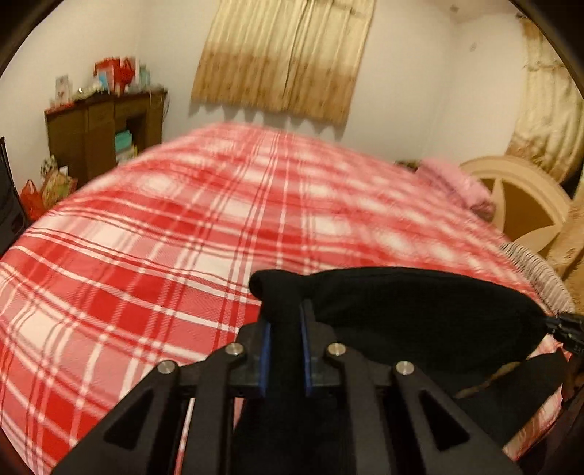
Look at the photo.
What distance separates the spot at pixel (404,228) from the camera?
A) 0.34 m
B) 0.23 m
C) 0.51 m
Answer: C) 0.51 m
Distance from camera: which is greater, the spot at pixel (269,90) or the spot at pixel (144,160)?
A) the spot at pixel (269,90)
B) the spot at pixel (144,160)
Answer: A) the spot at pixel (269,90)
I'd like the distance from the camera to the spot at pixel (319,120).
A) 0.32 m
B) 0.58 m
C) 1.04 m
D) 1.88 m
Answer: D) 1.88 m
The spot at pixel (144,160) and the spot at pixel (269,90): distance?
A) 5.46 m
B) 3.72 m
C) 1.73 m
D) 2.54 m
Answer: C) 1.73 m
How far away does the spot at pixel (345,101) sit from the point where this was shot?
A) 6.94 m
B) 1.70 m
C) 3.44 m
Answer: B) 1.70 m
